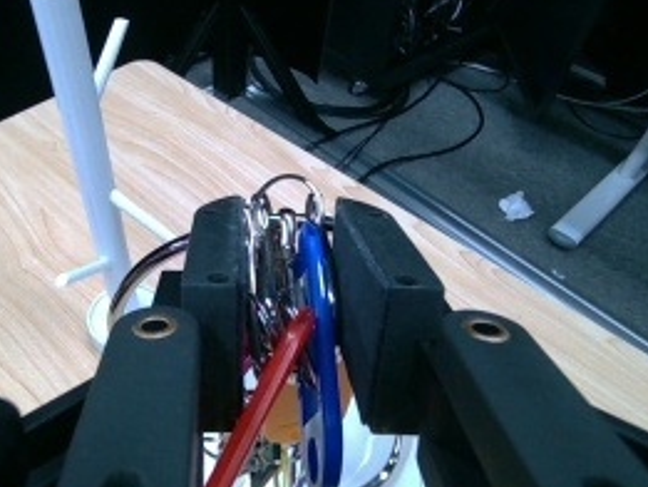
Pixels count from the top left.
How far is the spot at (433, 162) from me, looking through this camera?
about 1.582 m
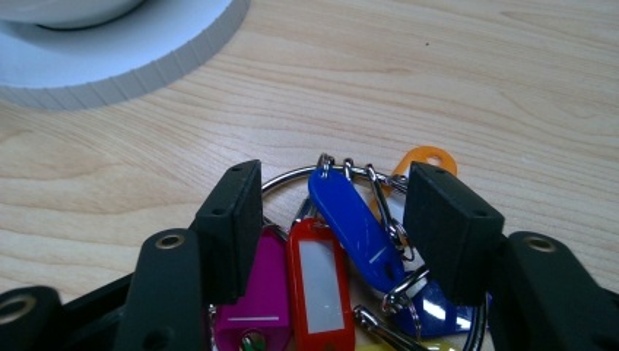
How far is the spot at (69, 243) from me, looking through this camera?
about 0.124 m
